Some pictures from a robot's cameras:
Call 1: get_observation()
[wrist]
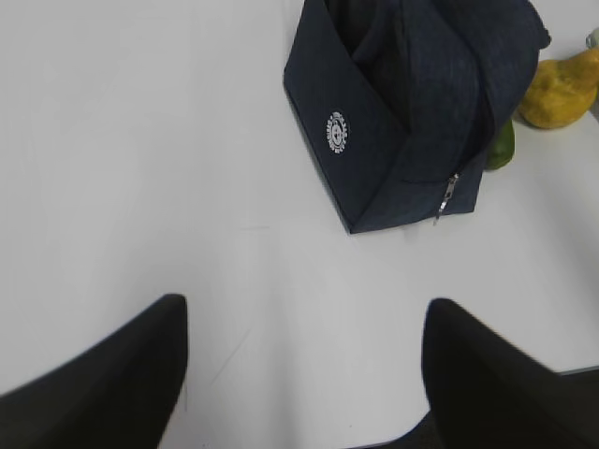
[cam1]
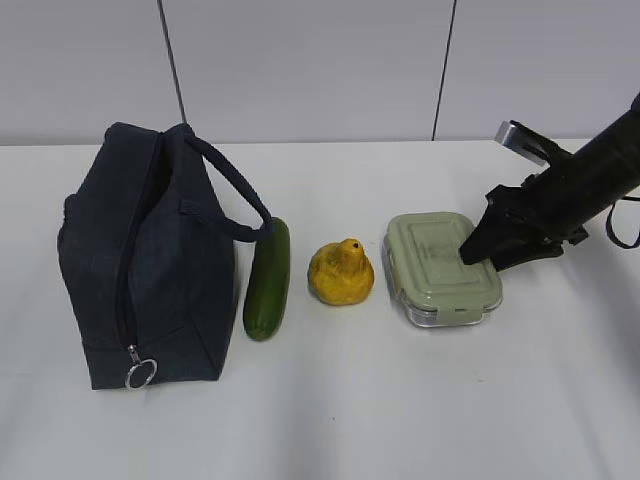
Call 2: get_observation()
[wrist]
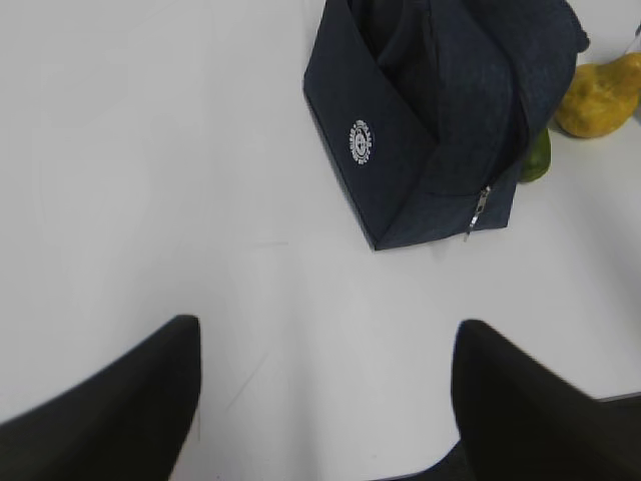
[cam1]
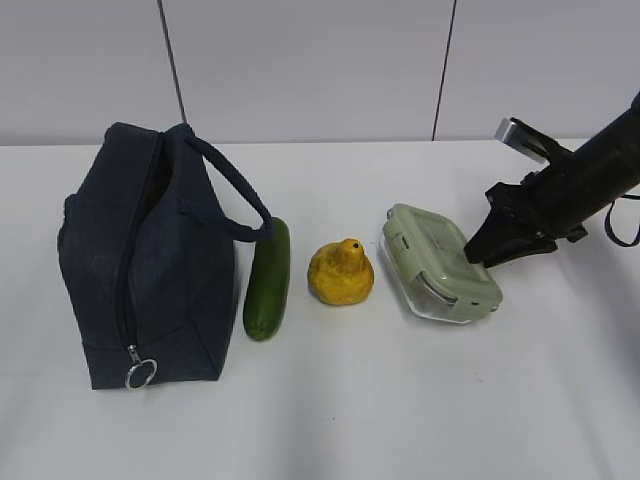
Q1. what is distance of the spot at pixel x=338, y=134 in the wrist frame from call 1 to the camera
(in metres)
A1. Around 0.245 meters.

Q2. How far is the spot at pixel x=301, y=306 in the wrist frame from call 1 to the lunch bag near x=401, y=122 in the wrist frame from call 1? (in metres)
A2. Estimated: 0.103 meters.

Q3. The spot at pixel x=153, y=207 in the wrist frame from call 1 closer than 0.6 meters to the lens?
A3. Yes

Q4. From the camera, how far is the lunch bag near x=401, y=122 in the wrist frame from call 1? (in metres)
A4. 0.200 meters.

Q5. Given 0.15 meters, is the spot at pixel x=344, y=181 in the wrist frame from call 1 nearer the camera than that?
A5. No

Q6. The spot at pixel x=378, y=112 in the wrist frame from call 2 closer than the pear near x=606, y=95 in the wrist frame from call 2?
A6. Yes

